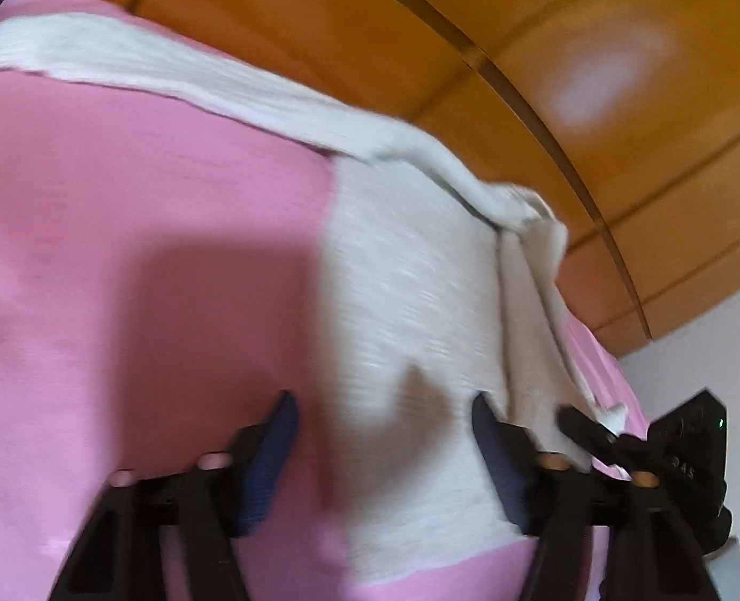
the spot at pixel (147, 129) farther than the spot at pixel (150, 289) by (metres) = 0.030
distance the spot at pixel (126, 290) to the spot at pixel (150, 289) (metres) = 0.011
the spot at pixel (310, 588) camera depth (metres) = 0.089
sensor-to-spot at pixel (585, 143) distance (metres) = 0.352
